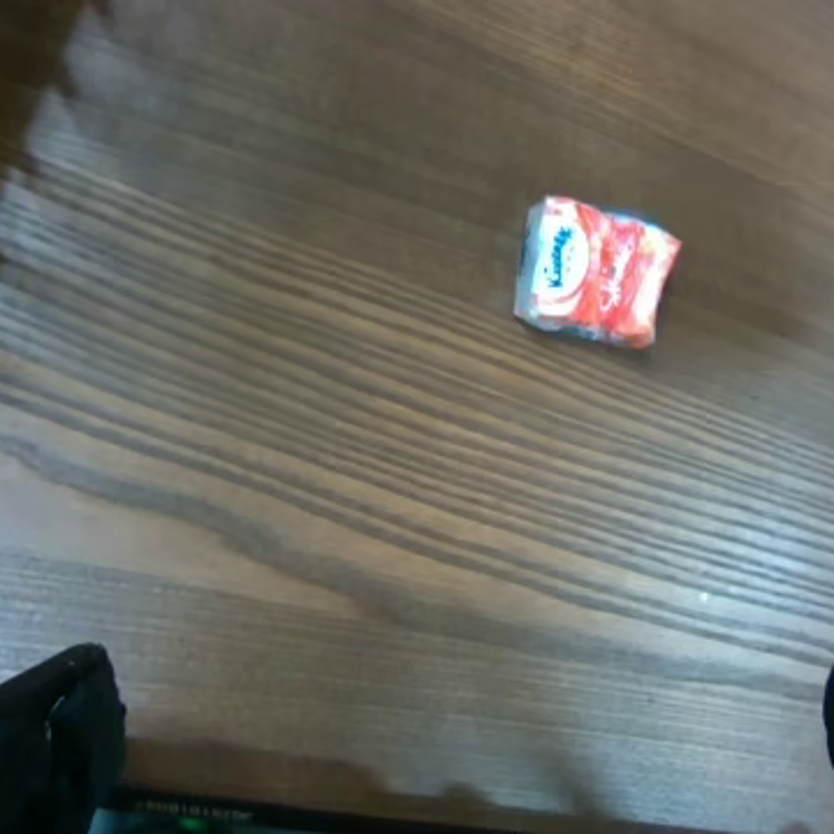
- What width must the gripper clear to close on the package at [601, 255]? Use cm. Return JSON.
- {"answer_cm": 6.5}
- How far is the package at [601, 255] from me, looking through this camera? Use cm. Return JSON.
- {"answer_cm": 33.5}
